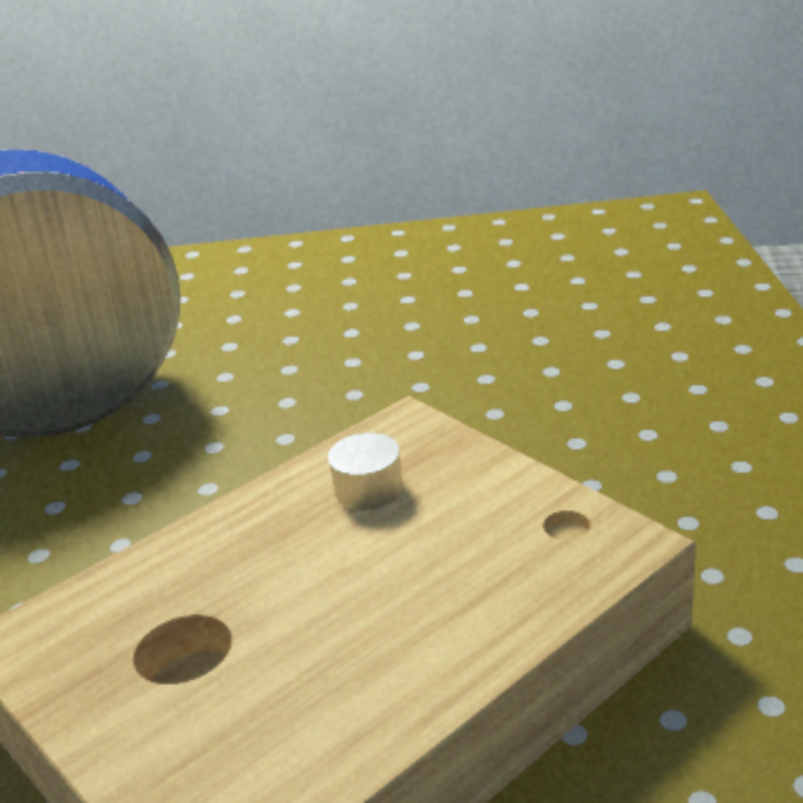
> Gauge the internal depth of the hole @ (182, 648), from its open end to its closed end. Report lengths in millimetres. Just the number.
11
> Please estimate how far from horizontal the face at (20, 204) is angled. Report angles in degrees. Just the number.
89
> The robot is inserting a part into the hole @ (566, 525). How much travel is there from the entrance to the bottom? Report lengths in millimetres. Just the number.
4
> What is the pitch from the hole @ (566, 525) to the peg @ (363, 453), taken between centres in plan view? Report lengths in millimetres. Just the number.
52
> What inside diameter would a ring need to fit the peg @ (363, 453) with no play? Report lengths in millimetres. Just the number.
17
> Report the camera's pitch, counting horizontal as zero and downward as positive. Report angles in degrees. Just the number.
31
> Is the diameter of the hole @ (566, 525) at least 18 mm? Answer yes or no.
No
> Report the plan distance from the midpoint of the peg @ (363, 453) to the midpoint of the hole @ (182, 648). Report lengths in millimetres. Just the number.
64
